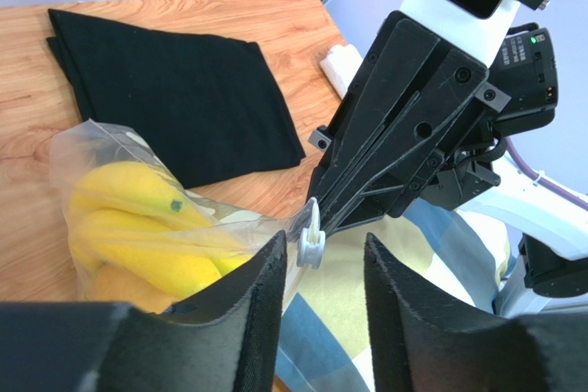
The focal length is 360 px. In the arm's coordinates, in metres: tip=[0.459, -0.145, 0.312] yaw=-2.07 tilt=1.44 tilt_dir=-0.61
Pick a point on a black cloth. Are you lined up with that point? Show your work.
Black cloth: pixel (182, 87)
Where the gripper would land if lowered vertically: (126, 329)
Error right in the image: about -0.018 m, ignoring height (the point only appears right of the landing spot because of the viewpoint)
Error up in the image: about 0.298 m
Image right, in the arm's axes = (cos(yaw), sin(yaw)) = (cos(-2.07), sin(-2.07)) = (-0.479, -0.878)
Image up, in the arm's axes = (-sin(yaw), cos(yaw)) = (0.878, -0.479)
Move = error right * image right + error up * image up = -0.018 * (-0.479, -0.878) + 0.298 * (0.878, -0.479) = (0.270, -0.127) m
Target = tip + move = (0.459, -0.145) + (0.270, -0.127) = (0.729, -0.272) m
Length of the move = sqrt(0.270^2 + (-0.127)^2) = 0.298 m
Lined up (within 0.02 m)? 0.298 >= 0.02, so no
